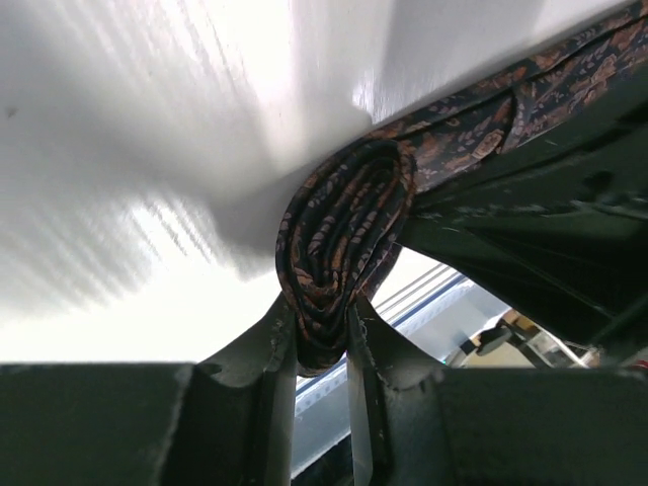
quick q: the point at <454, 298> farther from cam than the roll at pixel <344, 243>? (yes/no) yes
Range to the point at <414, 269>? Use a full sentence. The distance from the camera to the point at <414, 269> is 29.7 cm.
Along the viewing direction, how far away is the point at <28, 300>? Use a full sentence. From where the picture was taken, the point at <28, 300> is about 11.2 cm away.
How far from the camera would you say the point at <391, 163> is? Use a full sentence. The z-distance from the camera to the point at <391, 163> is 14.7 cm.
